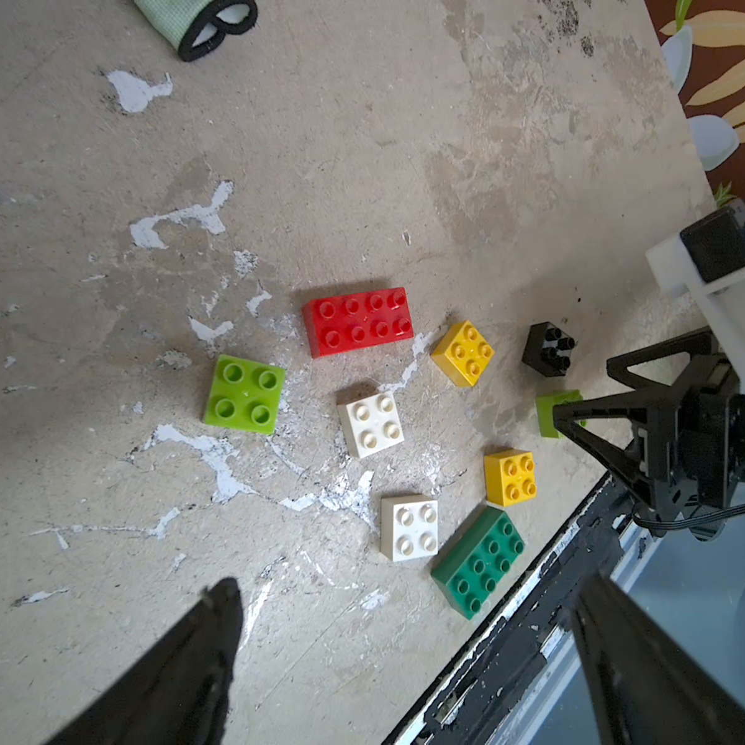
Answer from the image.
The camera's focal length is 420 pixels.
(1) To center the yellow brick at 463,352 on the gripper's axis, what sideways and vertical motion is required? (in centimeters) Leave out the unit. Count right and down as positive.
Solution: (3.1, 3.5)
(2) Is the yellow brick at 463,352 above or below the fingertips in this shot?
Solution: above
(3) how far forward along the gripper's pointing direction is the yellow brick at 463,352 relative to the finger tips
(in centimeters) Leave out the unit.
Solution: 19.8
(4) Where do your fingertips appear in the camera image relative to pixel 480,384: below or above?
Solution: below
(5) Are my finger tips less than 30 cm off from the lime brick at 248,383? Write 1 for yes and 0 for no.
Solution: 1
